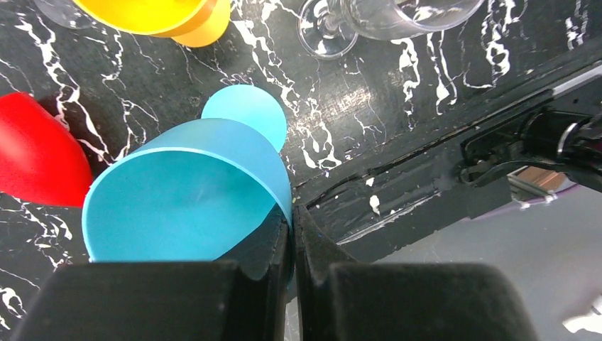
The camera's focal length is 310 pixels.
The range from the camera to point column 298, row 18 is 32.1 cm.
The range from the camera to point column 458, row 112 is 37.7 cm.
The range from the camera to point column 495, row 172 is 39.9 cm.
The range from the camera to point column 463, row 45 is 35.1 cm.
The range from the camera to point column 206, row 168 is 17.8 cm.
